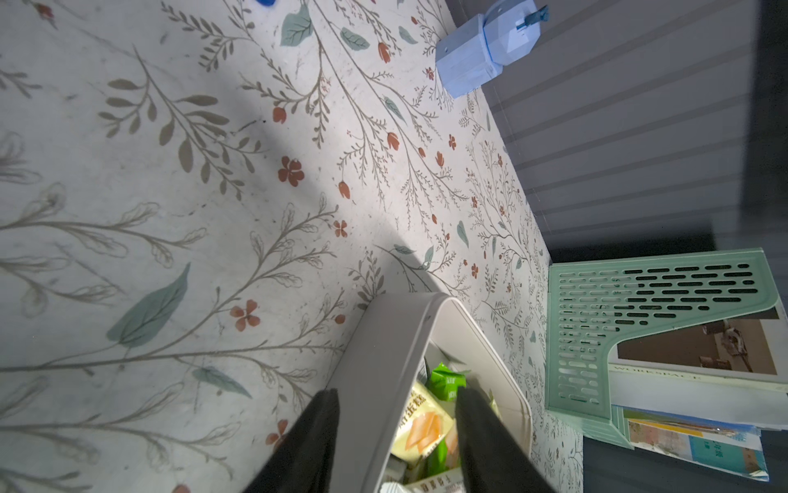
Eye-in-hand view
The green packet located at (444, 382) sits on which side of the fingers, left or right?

Right

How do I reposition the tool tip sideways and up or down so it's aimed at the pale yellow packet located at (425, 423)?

2.1 centimeters to the right and 8.9 centimeters down

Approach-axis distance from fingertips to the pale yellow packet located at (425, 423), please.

4.9 centimeters

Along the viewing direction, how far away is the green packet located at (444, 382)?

22.0 centimeters

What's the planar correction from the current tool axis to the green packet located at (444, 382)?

4.1 centimeters to the right and 10.2 centimeters down

